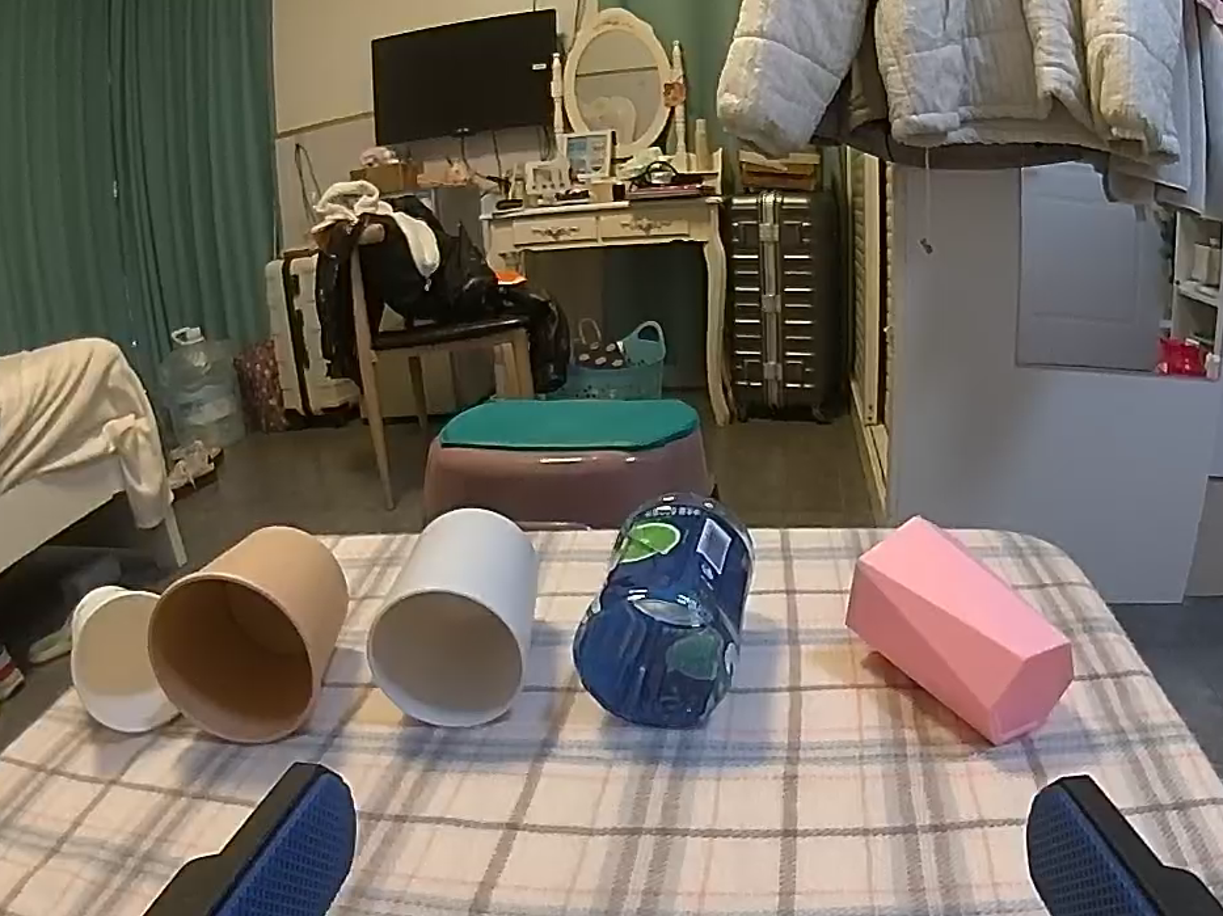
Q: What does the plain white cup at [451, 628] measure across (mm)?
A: Roughly 64 millimetres.
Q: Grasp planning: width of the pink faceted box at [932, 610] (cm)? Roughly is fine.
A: Just about 6 centimetres.
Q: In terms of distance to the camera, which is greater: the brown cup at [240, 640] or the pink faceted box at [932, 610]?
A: The brown cup, by depth.
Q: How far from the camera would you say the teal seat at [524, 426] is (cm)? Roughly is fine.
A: Estimated at 94 centimetres.
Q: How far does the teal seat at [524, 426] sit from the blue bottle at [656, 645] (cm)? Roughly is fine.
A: About 66 centimetres, straight-line.
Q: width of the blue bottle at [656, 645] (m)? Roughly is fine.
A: 0.06 metres, roughly.
